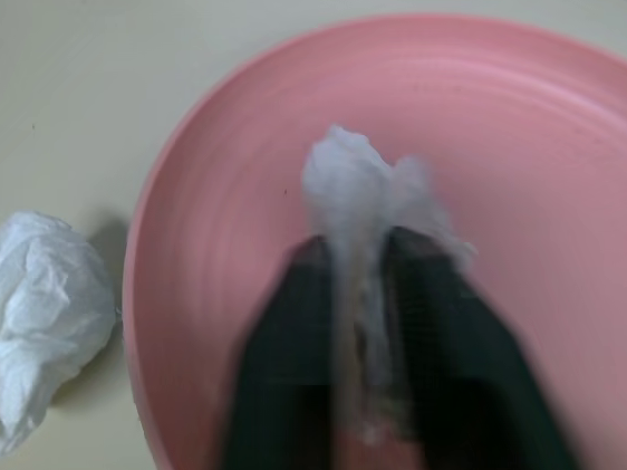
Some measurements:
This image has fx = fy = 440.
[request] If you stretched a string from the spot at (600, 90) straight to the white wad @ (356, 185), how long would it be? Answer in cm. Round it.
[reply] 13 centimeters.
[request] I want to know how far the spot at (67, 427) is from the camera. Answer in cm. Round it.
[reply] 11 centimeters.
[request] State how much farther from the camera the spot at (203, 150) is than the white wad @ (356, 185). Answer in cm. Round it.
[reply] 3 centimeters.
